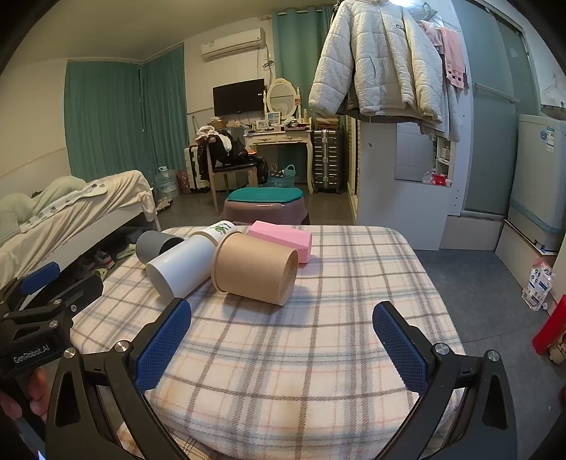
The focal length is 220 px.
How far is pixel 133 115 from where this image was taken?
8.316 feet

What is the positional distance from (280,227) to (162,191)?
2822 mm

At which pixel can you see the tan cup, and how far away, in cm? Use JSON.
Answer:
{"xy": [256, 268], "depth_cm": 24.6}

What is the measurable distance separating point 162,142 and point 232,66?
1.708 m

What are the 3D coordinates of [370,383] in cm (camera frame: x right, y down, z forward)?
(8.5, 14.0, 16.4)

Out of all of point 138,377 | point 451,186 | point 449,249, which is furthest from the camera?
point 449,249

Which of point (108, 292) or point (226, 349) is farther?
point (108, 292)

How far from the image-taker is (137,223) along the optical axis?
1.736m

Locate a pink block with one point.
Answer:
[283, 239]

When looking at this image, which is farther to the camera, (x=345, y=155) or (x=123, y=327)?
(x=345, y=155)

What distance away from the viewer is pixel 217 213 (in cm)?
202.6

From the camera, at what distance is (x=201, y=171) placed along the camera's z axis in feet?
6.337

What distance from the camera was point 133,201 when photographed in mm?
1411

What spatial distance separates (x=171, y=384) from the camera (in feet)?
0.555

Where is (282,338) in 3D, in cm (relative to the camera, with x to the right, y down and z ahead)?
(-0.1, 11.3, 22.7)

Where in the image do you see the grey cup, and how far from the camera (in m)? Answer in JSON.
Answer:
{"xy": [156, 245], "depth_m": 0.314}

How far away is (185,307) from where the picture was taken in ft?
0.322

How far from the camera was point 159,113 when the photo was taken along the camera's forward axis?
2.766m

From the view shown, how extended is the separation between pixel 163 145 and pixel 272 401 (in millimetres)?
3879

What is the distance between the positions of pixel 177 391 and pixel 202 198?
2.650 metres

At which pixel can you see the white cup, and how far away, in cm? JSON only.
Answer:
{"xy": [180, 265], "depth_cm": 27.2}
